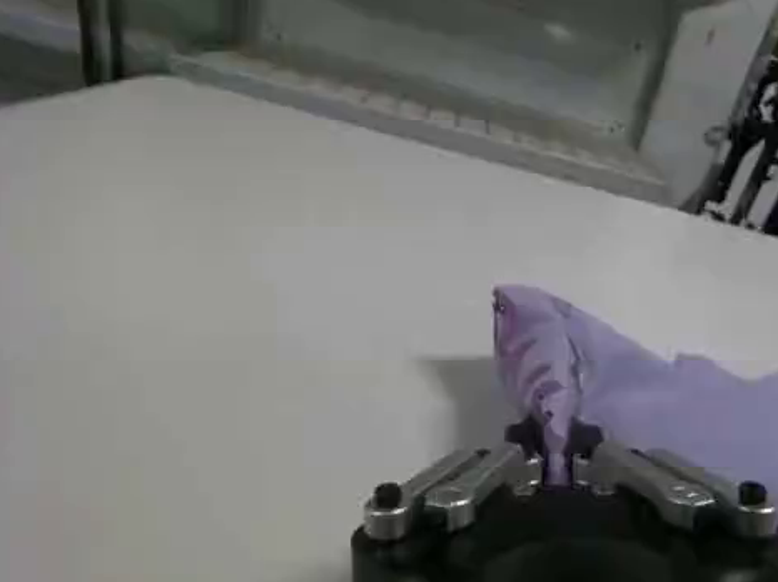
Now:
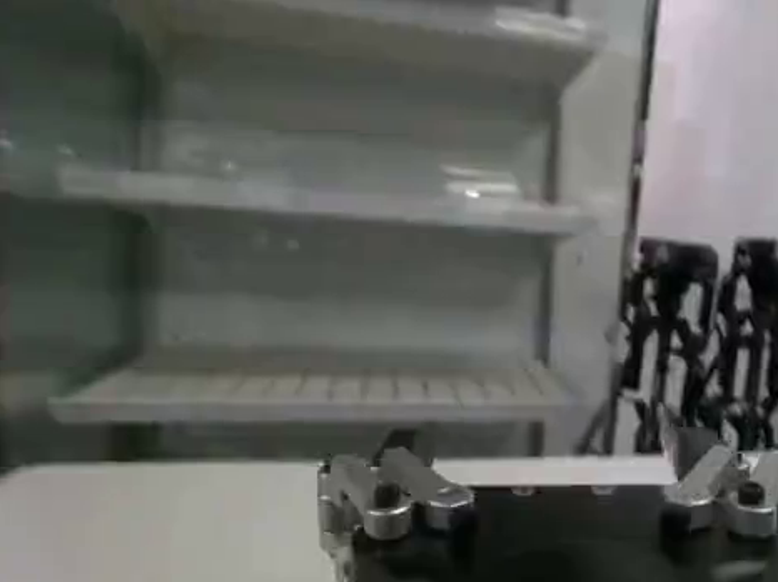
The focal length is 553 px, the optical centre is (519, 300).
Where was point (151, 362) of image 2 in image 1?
[251, 52]
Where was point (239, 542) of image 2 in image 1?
[356, 172]
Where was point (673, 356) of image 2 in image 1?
[776, 166]
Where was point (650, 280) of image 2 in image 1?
[774, 84]
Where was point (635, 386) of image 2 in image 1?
[720, 197]
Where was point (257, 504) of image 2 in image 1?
[369, 154]
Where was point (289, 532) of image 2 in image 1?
[400, 179]
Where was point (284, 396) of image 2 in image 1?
[381, 107]
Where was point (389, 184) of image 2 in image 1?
out of view
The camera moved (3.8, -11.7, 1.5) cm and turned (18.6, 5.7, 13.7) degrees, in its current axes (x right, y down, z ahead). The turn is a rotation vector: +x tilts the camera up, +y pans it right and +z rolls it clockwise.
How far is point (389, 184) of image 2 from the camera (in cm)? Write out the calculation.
Same point in image 1: out of view, so can't triangulate
Estimated depth ~ 132.2 cm
